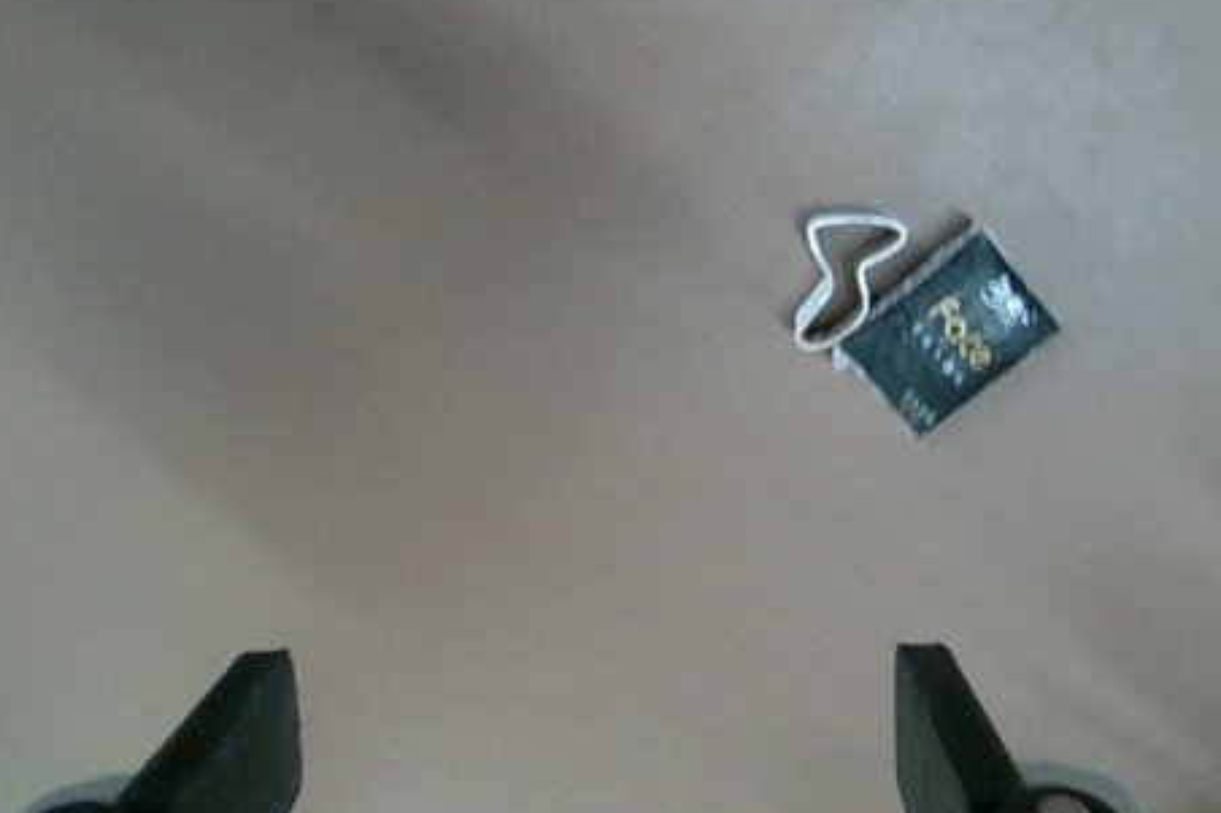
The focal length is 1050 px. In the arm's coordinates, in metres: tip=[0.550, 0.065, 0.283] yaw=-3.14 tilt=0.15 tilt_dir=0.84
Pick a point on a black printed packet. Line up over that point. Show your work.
Black printed packet: at (963, 322)
Spot straight below the gripper: (702, 276)
Error right in the picture ≈ 0.103 m
Error up in the picture ≈ -0.012 m
Picture right, in the arm's axes = (cos(yaw), sin(yaw)) = (cos(-3.14), sin(-3.14)) = (-1.000, -0.002)
Picture up, in the arm's axes = (-sin(yaw), cos(yaw)) = (0.002, -1.000)
Move = error right × picture right + error up × picture up = 0.103 × (-1.000, -0.002) + (-0.012) × (0.002, -1.000) = (-0.103, 0.012) m
Target = tip + move = (0.550, 0.065) + (-0.103, 0.012) = (0.447, 0.077) m
Distance to move = √((-0.103)² + 0.012²) = 0.104 m
Lined up before moving (within 0.02 m)? 0.104 ≥ 0.02, so no
